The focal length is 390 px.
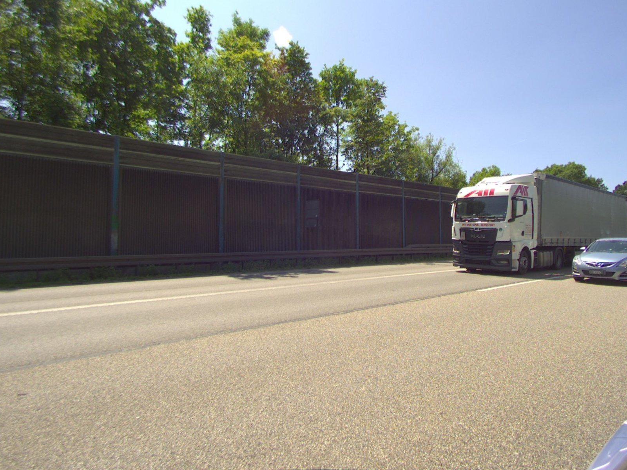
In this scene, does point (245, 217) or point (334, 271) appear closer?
point (334, 271)

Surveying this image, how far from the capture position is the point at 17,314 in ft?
23.5

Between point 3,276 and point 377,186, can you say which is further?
point 377,186

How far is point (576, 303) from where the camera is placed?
8.32 metres

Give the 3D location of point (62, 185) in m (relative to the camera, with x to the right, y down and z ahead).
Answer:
(-8.14, -1.55, 12.86)

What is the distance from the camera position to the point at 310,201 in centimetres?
1878

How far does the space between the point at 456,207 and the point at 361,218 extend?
6091 millimetres

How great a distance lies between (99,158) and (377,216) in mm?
14042

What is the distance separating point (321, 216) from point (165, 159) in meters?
7.81

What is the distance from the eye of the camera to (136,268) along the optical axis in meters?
13.2

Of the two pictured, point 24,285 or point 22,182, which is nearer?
point 24,285

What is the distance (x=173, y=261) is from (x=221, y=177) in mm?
4329

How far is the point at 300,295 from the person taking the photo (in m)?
9.46

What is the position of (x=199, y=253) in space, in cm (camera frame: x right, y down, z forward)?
(-453, 71, 1561)

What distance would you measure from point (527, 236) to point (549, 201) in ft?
7.83

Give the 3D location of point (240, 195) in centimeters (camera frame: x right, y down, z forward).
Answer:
(-312, -164, 1684)

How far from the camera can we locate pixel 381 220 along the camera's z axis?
73.5 ft

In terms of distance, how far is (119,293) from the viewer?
376 inches

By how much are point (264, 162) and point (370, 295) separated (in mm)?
10050

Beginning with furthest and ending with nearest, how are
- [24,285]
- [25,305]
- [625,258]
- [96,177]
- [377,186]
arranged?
[377,186] > [96,177] > [625,258] > [24,285] > [25,305]

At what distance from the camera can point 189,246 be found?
15354 millimetres

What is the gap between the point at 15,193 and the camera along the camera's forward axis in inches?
477

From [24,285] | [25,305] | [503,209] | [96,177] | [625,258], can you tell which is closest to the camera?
[25,305]
